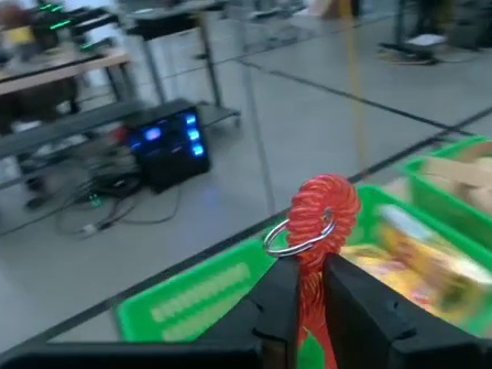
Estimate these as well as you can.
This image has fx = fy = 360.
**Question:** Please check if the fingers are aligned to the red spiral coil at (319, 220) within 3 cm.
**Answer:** yes

